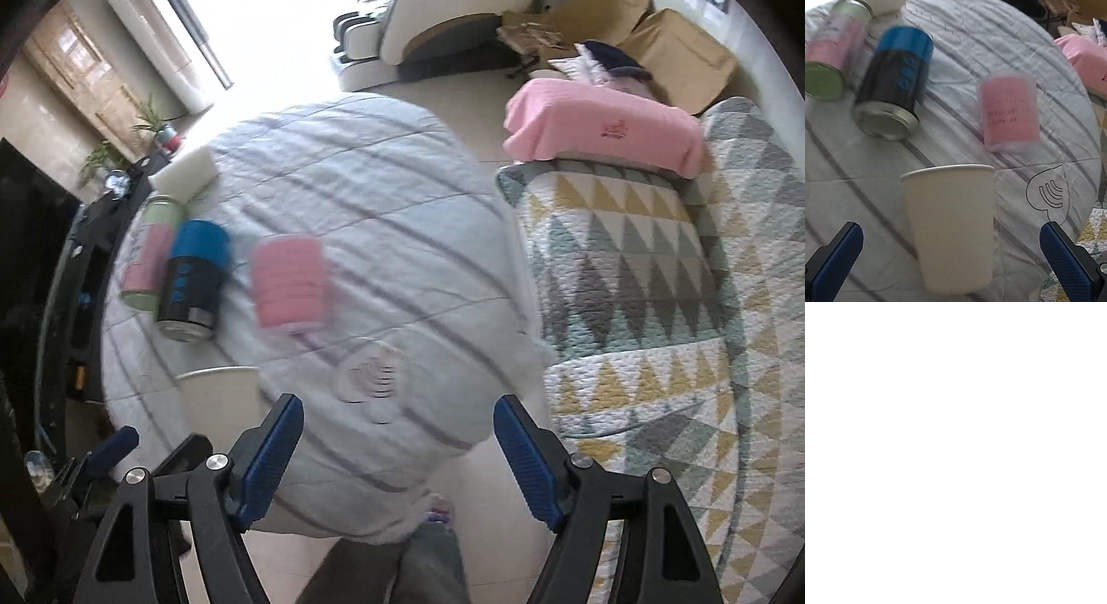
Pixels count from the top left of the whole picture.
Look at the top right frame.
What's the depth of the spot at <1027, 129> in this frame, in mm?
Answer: Close to 189 mm.
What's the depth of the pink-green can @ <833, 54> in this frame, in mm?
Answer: Close to 172 mm.
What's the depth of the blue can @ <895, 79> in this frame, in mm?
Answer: Close to 169 mm.
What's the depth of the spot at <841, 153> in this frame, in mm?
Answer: Close to 193 mm.
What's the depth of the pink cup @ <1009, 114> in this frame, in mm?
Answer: Close to 187 mm.
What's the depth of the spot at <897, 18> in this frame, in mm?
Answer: Close to 284 mm.
